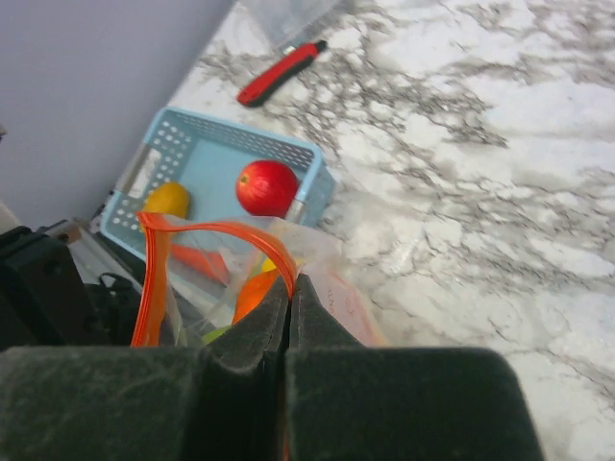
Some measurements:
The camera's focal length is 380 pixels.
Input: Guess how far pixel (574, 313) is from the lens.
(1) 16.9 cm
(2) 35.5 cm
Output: 2
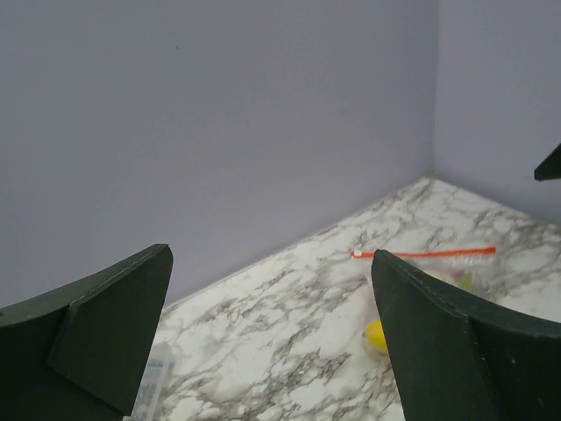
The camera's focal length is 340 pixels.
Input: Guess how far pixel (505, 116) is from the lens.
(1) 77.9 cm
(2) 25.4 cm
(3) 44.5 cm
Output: 1
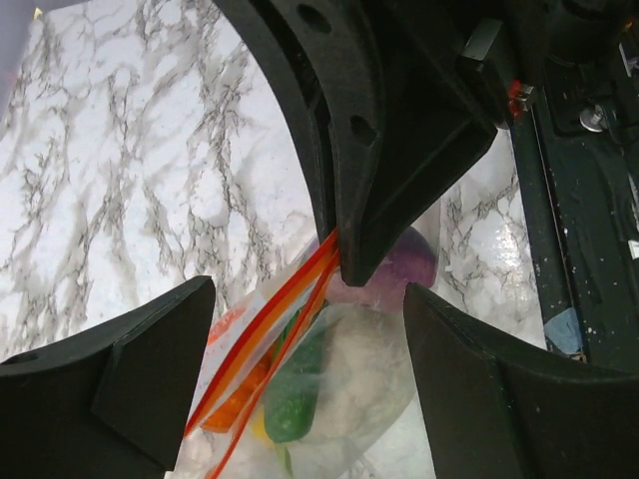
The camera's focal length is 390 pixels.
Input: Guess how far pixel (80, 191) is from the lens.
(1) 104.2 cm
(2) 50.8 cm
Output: 2
